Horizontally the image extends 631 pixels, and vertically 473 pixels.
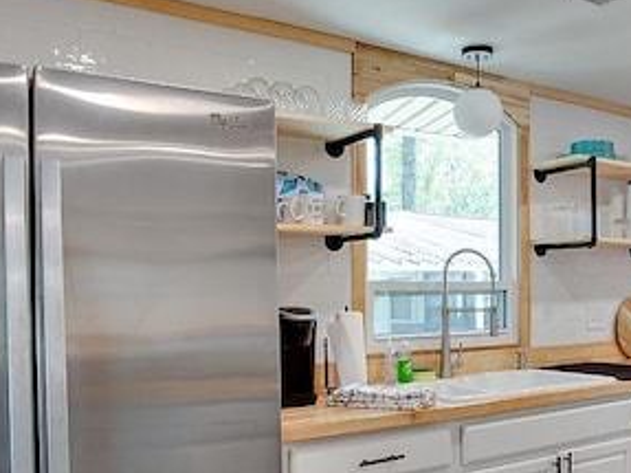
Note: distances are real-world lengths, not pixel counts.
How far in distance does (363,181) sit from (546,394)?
1.09m

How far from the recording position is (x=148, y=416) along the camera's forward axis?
5.46 feet

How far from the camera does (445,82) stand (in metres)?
3.17

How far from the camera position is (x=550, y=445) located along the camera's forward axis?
2.46 metres

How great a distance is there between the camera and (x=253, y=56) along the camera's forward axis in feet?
9.00

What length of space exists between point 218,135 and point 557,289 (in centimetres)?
221

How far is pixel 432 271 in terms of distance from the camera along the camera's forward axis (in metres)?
3.14

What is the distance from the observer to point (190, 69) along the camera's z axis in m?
2.62

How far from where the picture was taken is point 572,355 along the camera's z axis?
3.44 m

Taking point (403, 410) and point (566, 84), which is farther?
point (566, 84)

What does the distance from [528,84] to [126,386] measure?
2493 millimetres

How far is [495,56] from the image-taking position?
3.03m

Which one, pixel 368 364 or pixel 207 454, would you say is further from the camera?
pixel 368 364

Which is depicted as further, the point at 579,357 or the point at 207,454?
the point at 579,357

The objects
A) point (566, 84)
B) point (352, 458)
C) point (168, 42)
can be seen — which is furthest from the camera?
point (566, 84)

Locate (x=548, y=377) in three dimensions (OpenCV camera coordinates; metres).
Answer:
(1.02, 0.62, 3.03)

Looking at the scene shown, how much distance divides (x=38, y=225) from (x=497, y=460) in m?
1.60

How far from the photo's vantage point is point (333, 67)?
9.54 ft

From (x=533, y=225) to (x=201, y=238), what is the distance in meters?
2.09

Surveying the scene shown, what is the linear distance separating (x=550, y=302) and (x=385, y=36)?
58.9 inches

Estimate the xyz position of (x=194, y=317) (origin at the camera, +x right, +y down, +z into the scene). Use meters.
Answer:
(-0.28, 0.19, 1.74)

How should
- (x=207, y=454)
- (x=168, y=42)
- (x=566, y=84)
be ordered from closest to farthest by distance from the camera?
(x=207, y=454), (x=168, y=42), (x=566, y=84)

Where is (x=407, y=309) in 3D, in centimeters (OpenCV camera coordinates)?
(40, 31, 304)
